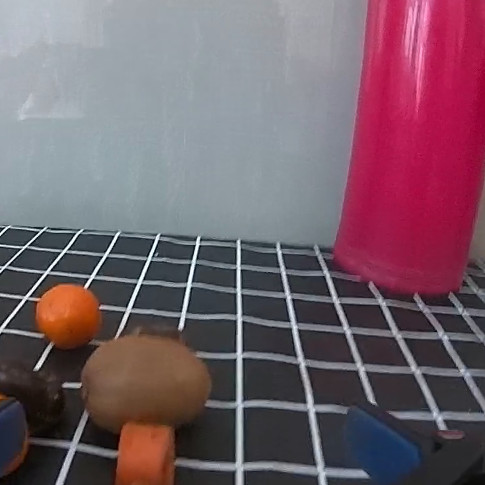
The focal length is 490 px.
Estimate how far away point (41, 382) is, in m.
0.218
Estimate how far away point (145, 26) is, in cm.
44.2
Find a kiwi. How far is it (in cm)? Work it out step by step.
Pixel: (134, 379)
Endpoints: (81, 388), (209, 375)
Apparent size = √((209 − 81)² + (388 − 375)²) = 129 px
Actual size ≈ 6.0 cm
Distance from the camera = focal length × actual size ÷ apparent size = 490 × 6.0 ÷ 129 = 22.8 cm
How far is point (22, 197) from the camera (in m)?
0.522
